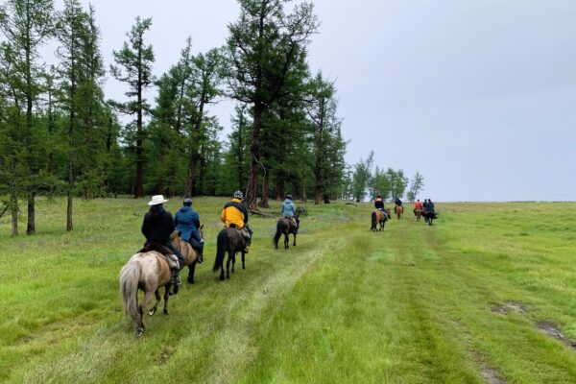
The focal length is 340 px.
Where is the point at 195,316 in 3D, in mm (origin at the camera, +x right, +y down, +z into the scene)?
(-2028, 2721, 7547)

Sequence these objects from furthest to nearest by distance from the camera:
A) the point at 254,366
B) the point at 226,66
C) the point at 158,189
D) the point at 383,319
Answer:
the point at 158,189 → the point at 226,66 → the point at 383,319 → the point at 254,366

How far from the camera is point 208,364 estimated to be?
17.6 feet

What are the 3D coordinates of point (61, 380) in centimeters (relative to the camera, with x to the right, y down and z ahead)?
(-310, 259, 473)

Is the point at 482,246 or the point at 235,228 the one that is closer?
the point at 235,228

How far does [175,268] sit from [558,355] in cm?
788

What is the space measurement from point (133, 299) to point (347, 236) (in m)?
17.4

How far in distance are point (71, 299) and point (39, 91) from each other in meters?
17.2

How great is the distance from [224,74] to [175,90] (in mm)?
15651

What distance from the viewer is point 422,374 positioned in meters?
5.45

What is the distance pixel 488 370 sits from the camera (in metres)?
5.69

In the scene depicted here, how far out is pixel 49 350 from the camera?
5875 millimetres

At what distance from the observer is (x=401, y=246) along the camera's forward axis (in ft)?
63.2

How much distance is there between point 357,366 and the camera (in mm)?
5344

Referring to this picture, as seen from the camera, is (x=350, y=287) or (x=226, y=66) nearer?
(x=350, y=287)

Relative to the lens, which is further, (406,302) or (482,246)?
(482,246)

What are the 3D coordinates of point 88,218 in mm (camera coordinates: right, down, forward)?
(-16121, 2137, 27906)

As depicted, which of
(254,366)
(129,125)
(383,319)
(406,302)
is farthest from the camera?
(129,125)

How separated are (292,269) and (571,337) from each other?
25.3 ft

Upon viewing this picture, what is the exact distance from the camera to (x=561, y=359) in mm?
6043

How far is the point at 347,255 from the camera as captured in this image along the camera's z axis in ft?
49.1

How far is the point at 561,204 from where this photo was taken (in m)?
67.3

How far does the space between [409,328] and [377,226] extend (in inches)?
938
